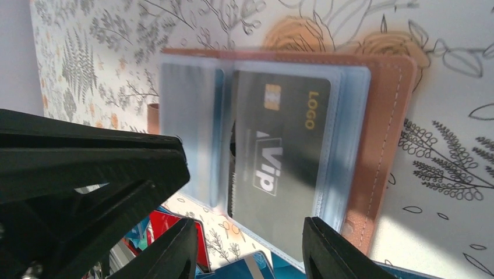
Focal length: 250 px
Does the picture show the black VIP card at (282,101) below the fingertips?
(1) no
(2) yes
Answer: 1
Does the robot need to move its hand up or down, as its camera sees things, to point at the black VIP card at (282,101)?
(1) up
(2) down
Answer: 1
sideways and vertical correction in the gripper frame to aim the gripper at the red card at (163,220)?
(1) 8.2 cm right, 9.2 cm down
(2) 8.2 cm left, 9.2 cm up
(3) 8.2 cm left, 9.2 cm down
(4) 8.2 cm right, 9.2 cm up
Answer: 3
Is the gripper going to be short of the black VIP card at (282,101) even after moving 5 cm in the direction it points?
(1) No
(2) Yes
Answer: 1
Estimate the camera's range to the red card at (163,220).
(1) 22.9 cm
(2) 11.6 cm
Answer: 1
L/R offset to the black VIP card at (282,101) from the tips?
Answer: 1.2 cm right.
